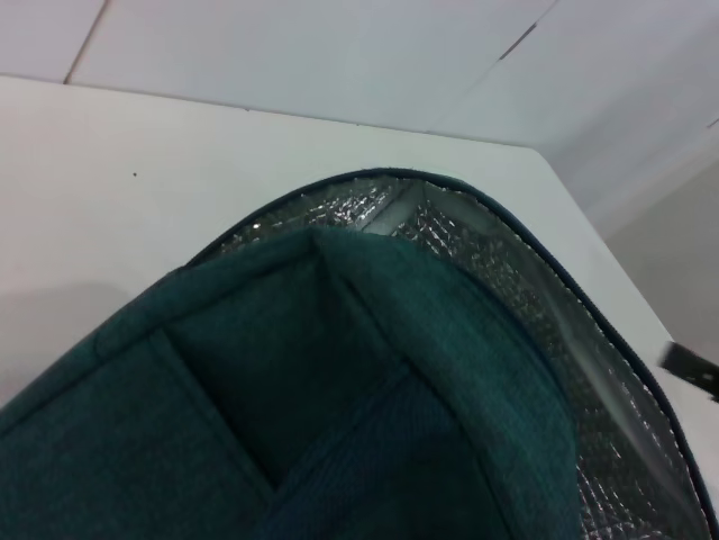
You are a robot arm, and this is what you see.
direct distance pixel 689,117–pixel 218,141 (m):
0.852
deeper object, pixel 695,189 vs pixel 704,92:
pixel 695,189
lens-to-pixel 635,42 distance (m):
0.743
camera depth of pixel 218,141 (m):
0.502
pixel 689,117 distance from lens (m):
1.070
